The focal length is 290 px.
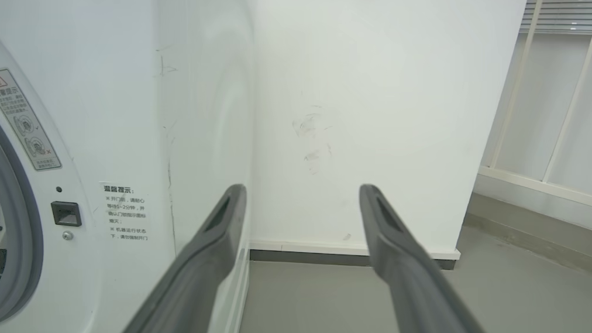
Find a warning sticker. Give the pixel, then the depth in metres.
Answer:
[19,118], 0.221 metres

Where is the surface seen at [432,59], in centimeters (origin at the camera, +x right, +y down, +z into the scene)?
(37.3, -29.4, 79.3)

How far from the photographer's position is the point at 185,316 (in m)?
0.062

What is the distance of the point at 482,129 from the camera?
0.846 meters

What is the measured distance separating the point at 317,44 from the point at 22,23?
69.2 cm

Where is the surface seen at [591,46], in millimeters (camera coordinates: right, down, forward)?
(1159, -473, 1072)

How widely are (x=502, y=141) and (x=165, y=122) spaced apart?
1.536m

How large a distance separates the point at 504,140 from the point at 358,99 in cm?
95.8

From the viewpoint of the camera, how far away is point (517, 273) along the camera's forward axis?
99.0 centimetres

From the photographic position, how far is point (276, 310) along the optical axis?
76.8cm

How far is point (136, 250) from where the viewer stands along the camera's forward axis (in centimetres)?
23.6

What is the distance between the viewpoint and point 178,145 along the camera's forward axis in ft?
0.764

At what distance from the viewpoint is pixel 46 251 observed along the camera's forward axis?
0.262 meters

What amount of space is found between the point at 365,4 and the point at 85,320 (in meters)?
0.848

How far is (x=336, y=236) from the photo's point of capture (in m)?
0.960

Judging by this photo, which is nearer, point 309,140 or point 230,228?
point 230,228

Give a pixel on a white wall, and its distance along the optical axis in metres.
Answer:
(364, 85), 0.818 metres

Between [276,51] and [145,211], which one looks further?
[276,51]

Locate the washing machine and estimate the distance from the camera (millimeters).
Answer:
(119,85), 195 millimeters

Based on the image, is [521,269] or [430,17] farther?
[521,269]
